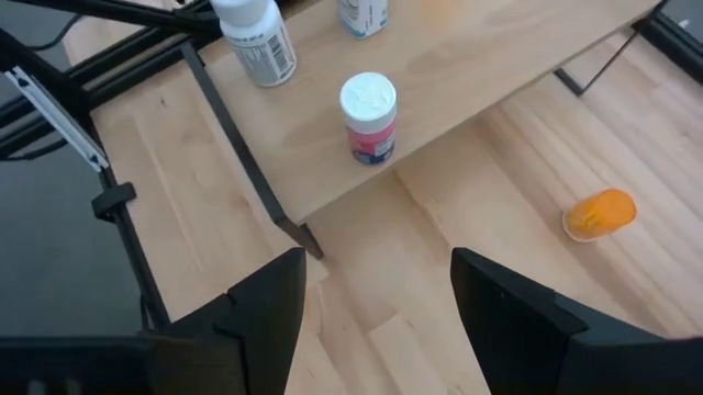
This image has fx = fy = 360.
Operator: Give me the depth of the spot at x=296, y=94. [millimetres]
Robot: That's 338 millimetres.
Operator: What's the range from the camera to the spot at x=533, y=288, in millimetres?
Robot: About 77 millimetres.
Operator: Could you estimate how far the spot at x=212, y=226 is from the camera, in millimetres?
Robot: Roughly 465 millimetres.
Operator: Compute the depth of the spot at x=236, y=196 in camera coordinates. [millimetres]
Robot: Around 474 millimetres.
